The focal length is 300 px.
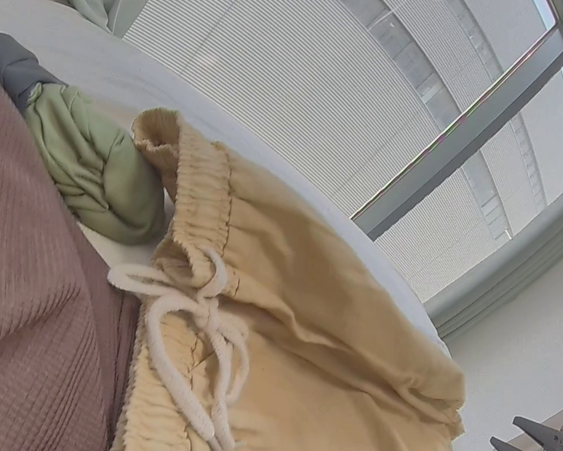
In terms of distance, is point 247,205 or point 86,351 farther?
point 247,205

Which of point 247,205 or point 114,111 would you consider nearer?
point 247,205

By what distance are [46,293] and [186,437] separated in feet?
0.25

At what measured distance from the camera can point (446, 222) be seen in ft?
5.11

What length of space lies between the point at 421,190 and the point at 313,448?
1.43 meters

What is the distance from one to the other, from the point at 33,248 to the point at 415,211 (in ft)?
5.33

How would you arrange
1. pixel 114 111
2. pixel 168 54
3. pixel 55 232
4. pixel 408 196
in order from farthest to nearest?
pixel 408 196 → pixel 168 54 → pixel 114 111 → pixel 55 232

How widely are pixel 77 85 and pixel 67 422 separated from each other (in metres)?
0.35

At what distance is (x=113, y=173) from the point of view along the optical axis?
17.0cm

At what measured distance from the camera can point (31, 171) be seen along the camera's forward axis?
111 millimetres

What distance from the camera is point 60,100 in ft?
0.52

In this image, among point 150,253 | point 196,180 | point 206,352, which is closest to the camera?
point 206,352

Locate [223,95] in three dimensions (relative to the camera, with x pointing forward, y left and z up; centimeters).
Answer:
(104.6, 18.0, 45.5)

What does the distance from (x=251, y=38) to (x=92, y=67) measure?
31.65 inches

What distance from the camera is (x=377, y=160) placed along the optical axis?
136.6 cm

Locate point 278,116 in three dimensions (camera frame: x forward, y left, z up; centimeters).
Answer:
(119.6, 0.0, 41.9)

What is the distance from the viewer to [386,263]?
4.129ft

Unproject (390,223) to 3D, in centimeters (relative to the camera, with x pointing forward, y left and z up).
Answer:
(147.8, -51.8, 2.3)

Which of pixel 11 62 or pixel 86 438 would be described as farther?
pixel 11 62

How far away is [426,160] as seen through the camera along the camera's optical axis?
1.45 meters

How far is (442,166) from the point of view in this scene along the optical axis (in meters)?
1.38

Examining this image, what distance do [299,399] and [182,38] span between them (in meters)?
1.13

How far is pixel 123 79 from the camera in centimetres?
42.5
